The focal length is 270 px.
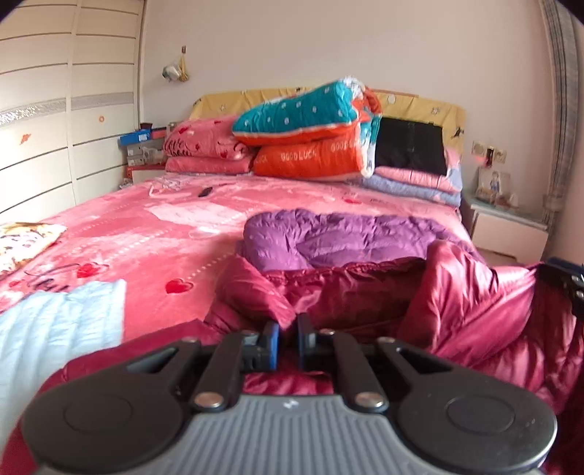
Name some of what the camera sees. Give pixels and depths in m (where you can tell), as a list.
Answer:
- orange quilt [310, 157]: 1.158 m
- dark red padded jacket [473, 310]
- bed [153, 234]: 0.652 m
- pale blue cloth [54, 322]
- purple quilted garment [350, 234]: 0.501 m

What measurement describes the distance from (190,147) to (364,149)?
97.5cm

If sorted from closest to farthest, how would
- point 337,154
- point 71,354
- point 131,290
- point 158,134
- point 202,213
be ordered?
point 71,354
point 131,290
point 202,213
point 337,154
point 158,134

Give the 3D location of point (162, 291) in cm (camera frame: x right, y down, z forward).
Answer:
(-21.7, 5.7, 43.1)

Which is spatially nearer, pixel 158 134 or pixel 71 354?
pixel 71 354

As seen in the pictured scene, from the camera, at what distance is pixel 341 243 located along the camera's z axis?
47.6 centimetres

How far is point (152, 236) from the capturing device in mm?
639

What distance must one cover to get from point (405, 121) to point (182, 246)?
1.23 m

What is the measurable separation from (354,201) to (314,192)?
0.17 m

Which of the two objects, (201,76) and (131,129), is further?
(131,129)

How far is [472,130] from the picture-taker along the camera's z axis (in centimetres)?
123.8

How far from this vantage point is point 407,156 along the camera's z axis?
1.11m

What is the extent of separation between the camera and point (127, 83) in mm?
1797

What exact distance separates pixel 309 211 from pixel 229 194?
53.5 centimetres

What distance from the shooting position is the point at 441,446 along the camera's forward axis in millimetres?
41

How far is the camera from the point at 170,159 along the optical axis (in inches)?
60.54

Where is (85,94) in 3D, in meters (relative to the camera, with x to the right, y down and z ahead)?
(-1.660, -1.341, 1.446)

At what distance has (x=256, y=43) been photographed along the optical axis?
1484mm
